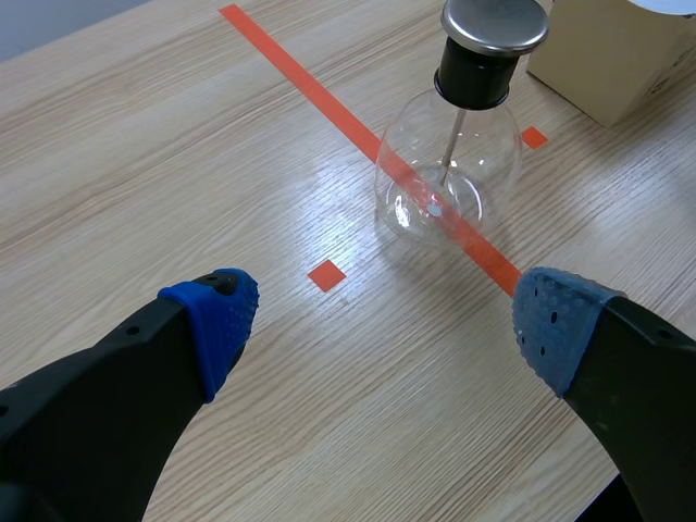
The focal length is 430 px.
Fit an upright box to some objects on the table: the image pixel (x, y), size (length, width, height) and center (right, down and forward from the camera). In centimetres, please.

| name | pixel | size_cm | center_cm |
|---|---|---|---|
| clear glass jar | [485, 161] | [8.6, 4.8, 10.5] | [6.1, -5.0, 27.6] |

